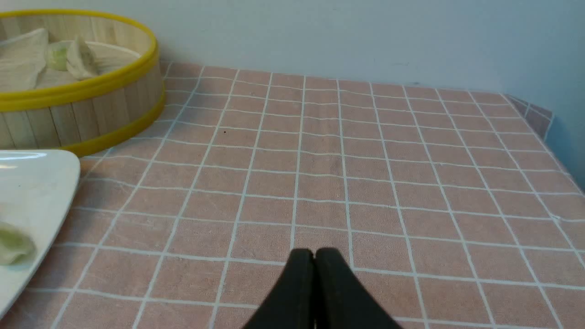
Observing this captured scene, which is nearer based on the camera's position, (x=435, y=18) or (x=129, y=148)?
(x=129, y=148)

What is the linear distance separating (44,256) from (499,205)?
14.78 inches

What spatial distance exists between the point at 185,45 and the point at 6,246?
15.22 inches

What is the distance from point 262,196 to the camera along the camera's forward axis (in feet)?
1.235

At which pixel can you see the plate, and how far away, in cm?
[41, 183], 35.5 cm

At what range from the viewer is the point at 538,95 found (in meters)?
0.597

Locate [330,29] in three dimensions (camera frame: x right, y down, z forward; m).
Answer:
(0.040, -0.194, 0.563)

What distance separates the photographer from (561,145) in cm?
64.2

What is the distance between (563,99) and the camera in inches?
23.55

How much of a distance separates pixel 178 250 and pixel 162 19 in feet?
1.256

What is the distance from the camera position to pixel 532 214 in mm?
380

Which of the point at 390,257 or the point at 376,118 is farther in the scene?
the point at 376,118

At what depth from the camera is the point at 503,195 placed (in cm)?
40.0

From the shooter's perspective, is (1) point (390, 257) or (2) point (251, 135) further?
(2) point (251, 135)

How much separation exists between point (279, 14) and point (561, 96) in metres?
0.417

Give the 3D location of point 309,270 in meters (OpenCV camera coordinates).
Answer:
(0.002, 0.024, 0.100)

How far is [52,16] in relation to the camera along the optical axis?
1.775 feet

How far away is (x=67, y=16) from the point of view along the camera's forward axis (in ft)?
1.788
